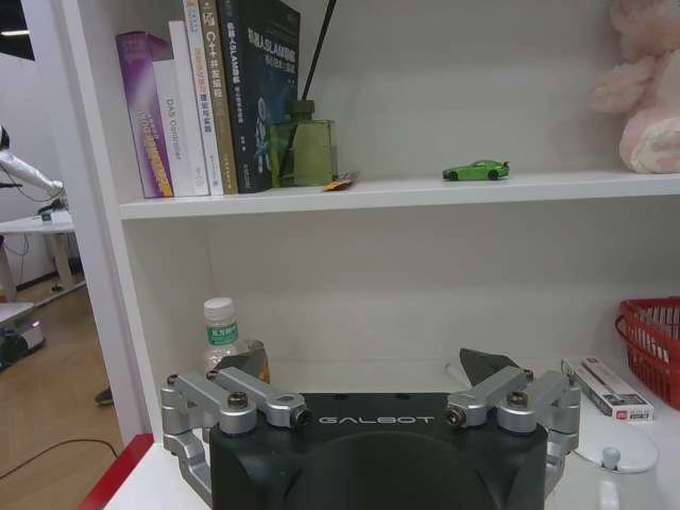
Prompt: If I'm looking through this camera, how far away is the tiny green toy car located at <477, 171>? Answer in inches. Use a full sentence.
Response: From where the picture was taken, the tiny green toy car located at <477, 171> is about 20.6 inches away.

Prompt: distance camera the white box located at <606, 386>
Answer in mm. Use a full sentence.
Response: From the viewpoint of this photo, the white box located at <606, 386> is 633 millimeters away.

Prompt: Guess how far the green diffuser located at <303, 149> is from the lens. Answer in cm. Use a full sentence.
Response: The distance from the camera to the green diffuser located at <303, 149> is 58.1 centimeters.

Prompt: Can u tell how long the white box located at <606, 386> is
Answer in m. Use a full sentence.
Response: The longest visible dimension of the white box located at <606, 386> is 0.142 meters.

